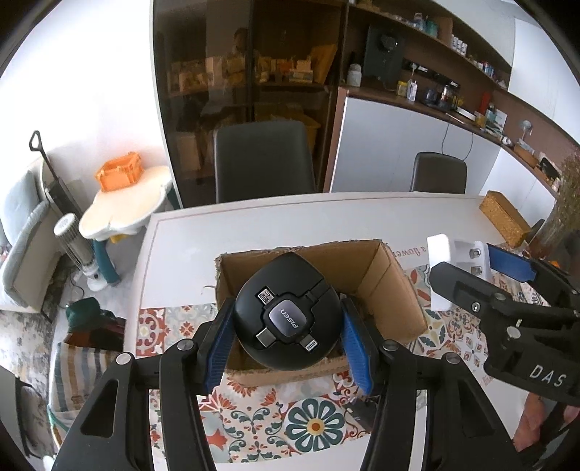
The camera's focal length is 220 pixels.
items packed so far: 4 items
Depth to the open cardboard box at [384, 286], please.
315 millimetres
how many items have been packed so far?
4 items
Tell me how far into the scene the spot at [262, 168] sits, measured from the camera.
829 millimetres
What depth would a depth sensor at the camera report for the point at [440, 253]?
112 millimetres
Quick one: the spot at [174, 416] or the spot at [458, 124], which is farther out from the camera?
the spot at [458, 124]
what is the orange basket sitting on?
a small white table
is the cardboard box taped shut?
no, it's open
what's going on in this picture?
a black gripper with a round lens-like piece in the middle is held over a table with a patterned covering and an open cardboard box, with chairs and a kitchen counter behind.
